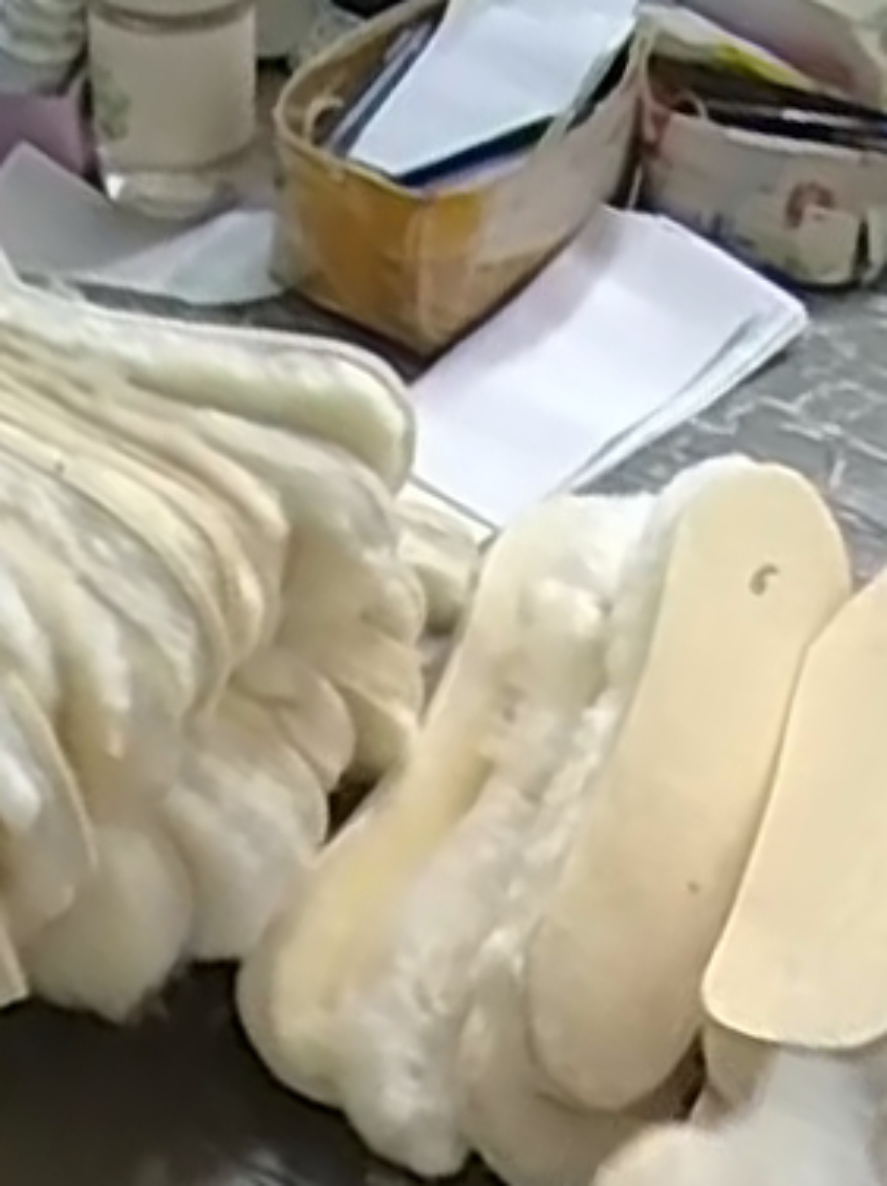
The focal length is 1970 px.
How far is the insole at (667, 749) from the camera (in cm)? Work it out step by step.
Opposite edges: (785, 467), (569, 1102)
Physical span ~ 22.3 cm
Span in the image = sqrt((785 - 569)**2 + (1102 - 467)**2) = 671 px
Depth = focal length * physical span / span in the image = 1970 * 22.3 / 671 = 65.5 cm
